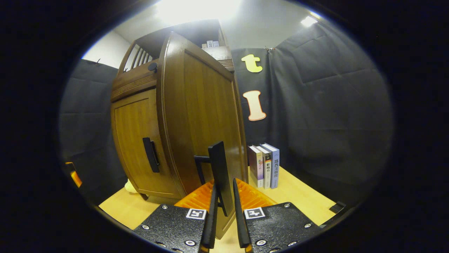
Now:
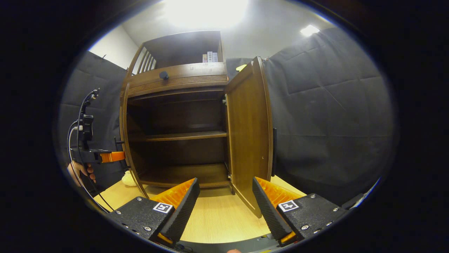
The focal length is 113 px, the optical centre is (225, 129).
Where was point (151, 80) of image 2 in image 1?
[141, 75]
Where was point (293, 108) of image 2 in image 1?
[309, 98]
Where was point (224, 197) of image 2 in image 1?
hidden
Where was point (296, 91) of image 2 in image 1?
[310, 80]
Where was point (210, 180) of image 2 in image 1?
hidden
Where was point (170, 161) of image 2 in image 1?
hidden
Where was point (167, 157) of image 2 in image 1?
hidden
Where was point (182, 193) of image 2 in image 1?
on the gripper
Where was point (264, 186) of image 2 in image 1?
on the gripper
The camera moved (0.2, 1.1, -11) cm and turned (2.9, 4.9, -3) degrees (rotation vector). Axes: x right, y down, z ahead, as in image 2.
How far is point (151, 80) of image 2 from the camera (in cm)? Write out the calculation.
In image 1: (141, 75)
Lens distortion: too large to triangulate
Depth by eye ≈ 40.3 cm
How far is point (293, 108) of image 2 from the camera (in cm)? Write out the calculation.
In image 1: (309, 98)
Lens distortion: too large to triangulate
Depth by eye ≈ 77.5 cm
